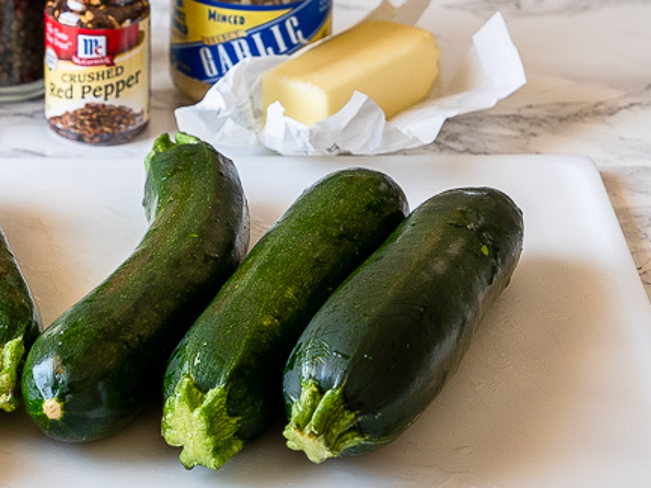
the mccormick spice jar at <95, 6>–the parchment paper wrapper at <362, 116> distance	4.6 in
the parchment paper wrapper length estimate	5.6 in
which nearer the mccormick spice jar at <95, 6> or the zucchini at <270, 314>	the zucchini
